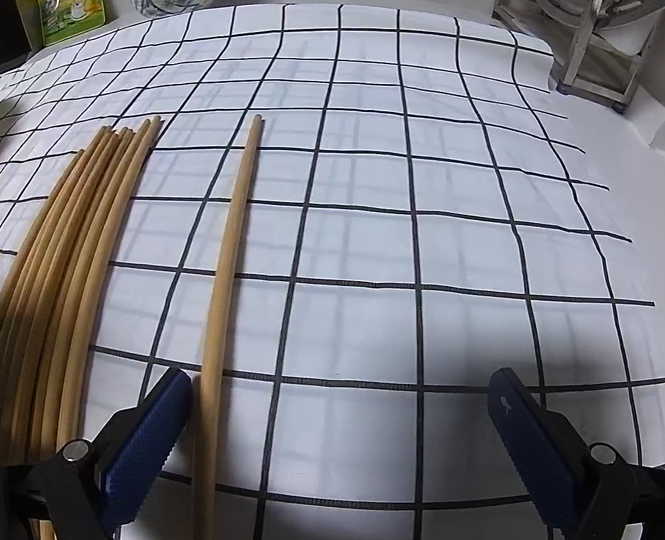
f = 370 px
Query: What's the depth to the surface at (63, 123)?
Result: 21.2 cm
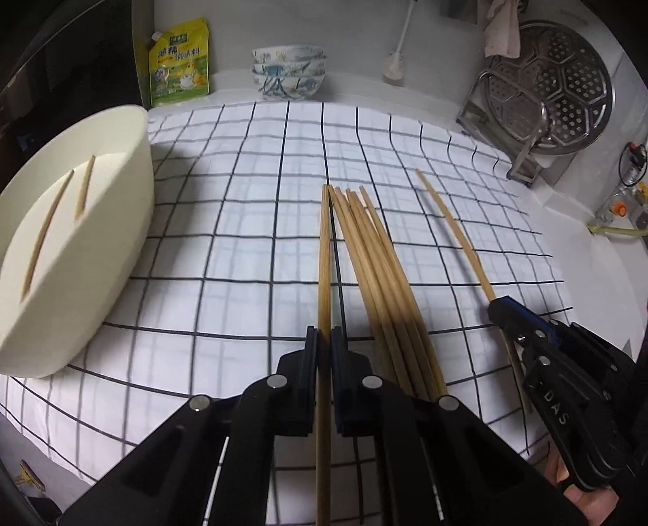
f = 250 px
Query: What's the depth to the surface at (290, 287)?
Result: 16.3 cm
